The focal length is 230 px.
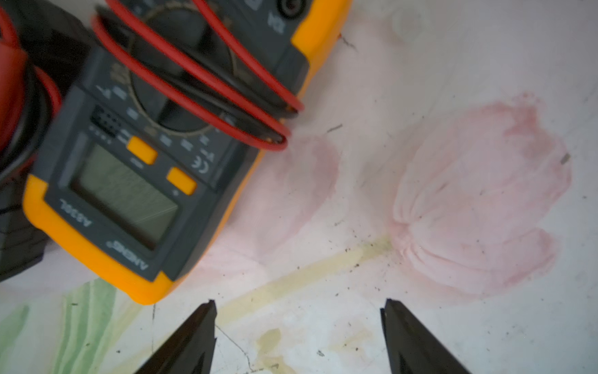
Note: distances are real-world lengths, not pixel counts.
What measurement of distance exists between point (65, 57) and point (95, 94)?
1.22 inches

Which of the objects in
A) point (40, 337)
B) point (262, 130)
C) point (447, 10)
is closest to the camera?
point (262, 130)

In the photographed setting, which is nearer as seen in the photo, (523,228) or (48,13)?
(48,13)

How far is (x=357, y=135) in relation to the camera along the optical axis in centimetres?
12.1

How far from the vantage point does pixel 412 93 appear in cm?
11.8

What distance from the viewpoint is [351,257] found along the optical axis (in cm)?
13.4

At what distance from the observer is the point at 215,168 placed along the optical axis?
79 mm

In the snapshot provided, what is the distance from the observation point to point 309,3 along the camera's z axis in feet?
0.222

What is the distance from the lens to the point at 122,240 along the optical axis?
89 millimetres

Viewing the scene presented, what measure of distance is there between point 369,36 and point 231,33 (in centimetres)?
7.5

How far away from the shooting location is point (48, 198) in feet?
0.291

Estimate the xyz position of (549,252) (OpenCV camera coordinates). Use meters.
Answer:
(0.154, 0.037, 0.139)

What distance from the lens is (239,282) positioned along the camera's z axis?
0.134 m

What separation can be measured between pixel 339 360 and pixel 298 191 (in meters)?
0.108

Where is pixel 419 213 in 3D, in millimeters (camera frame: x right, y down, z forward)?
(69, 14, 131)

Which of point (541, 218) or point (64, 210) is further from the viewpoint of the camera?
point (541, 218)

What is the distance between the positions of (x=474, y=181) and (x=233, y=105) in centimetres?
13.5

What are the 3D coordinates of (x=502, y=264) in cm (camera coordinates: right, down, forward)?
(12.5, 4.5, 13.9)

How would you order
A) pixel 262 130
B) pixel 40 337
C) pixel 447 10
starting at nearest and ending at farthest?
1. pixel 262 130
2. pixel 447 10
3. pixel 40 337

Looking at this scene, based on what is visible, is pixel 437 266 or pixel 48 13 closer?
pixel 48 13

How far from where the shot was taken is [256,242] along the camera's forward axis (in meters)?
0.130

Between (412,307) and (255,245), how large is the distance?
10.4 cm

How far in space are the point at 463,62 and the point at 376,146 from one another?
0.191ft
